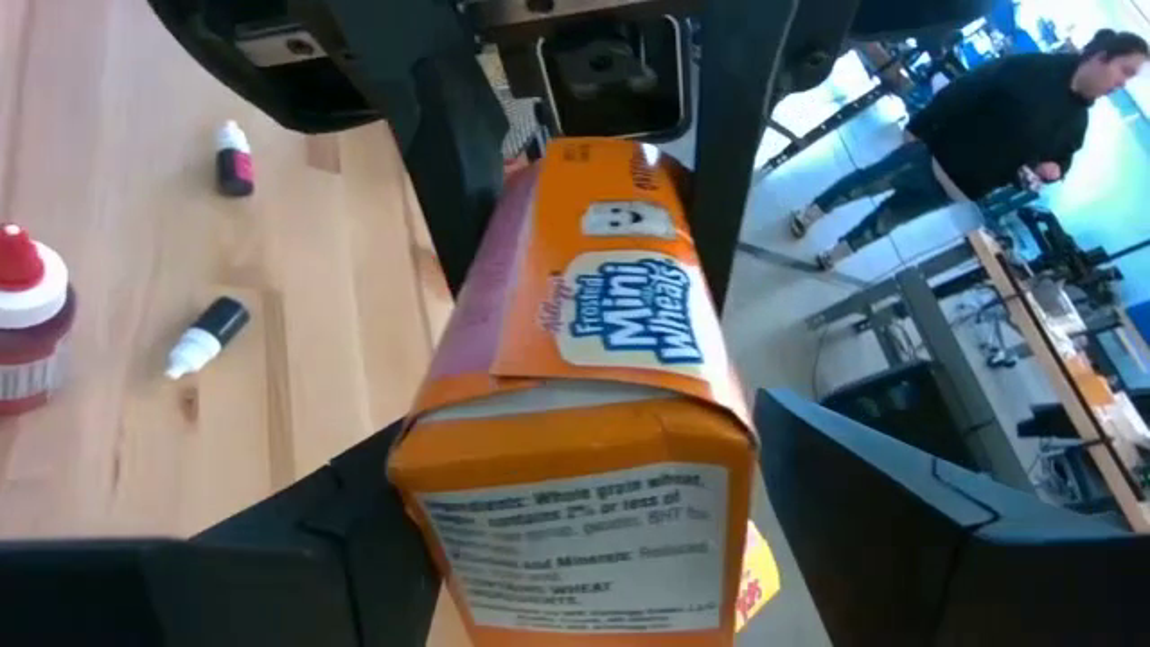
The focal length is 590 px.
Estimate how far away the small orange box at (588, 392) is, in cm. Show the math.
True span ≈ 3.9 cm
Edges: (421, 392), (741, 392)
Span in the image = 741 - 421 = 320 px
Distance from the camera = focal length · true span / span in the image = 590 · 3.9 / 320 = 7.2 cm
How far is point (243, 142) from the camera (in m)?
0.354
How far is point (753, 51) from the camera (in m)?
0.095
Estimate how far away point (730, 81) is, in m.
0.096
